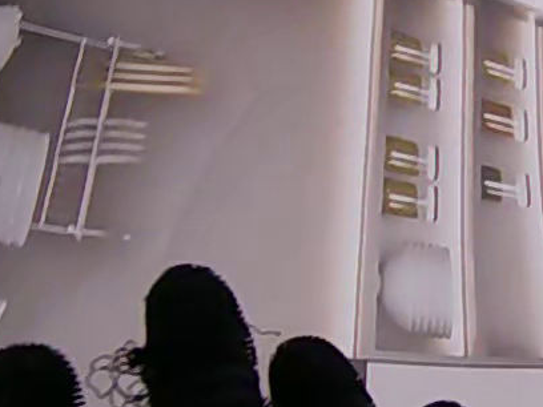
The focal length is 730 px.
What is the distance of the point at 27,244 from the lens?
0.658 metres

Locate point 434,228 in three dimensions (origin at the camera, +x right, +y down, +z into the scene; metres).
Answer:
(0.166, 0.025, 0.729)

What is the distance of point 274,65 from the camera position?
2.607 ft

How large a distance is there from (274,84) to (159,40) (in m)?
0.117

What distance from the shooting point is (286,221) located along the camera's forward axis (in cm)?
70.3

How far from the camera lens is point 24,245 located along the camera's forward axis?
65.6 centimetres

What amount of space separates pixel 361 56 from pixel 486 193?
21.0cm

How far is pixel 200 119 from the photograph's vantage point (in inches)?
29.22

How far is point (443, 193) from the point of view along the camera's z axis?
75.4cm

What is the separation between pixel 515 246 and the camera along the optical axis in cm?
73.6

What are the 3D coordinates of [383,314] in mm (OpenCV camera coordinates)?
(104, 103, 668)

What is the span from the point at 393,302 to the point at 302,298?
85 millimetres

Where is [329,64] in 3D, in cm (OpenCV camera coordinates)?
(6.7, -15.2, 81.1)

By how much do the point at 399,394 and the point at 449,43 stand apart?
45.3cm

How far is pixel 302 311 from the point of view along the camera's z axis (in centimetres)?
66.0

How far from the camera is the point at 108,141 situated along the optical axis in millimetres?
714

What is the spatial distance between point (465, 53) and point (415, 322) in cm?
37.2
